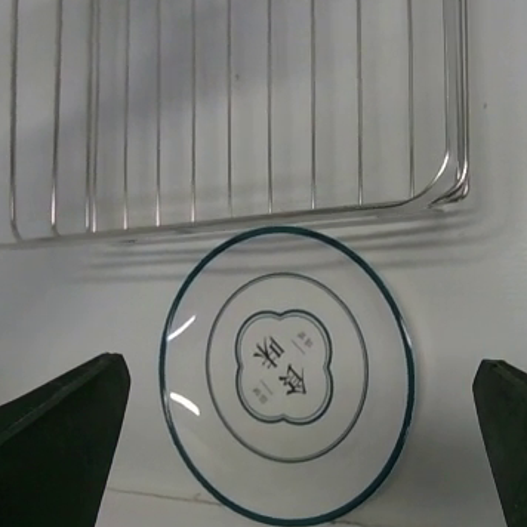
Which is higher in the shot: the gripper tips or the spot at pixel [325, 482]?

the gripper tips

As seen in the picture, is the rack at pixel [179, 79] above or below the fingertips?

above

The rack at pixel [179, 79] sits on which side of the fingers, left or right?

left

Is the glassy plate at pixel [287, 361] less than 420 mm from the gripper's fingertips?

yes

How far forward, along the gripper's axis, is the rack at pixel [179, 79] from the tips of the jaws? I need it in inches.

approximately 12.0 in

